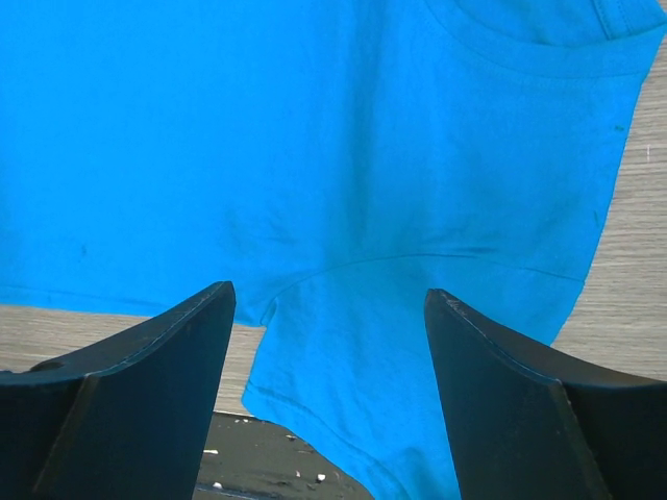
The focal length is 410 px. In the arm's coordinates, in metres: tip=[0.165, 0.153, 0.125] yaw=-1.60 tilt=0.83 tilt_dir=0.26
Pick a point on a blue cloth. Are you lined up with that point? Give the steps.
Blue cloth: pixel (341, 158)
Spot straight below the gripper: (383, 264)
Error right in the picture ~ -0.027 m
Error up in the picture ~ 0.065 m
Picture right, in the arm's axes = (cos(yaw), sin(yaw)) = (cos(-1.60), sin(-1.60)) = (-0.029, -1.000)
Picture up, in the arm's axes = (-sin(yaw), cos(yaw)) = (1.000, -0.029)
Move = error right * picture right + error up * picture up = -0.027 * (-0.029, -1.000) + 0.065 * (1.000, -0.029) = (0.066, 0.025) m
Goal = tip + move = (0.165, 0.153) + (0.066, 0.025) = (0.231, 0.178) m
Distance to move = sqrt(0.066**2 + 0.025**2) = 0.071 m
Lined up (within 0.02 m)? 0.071 >= 0.02, so no
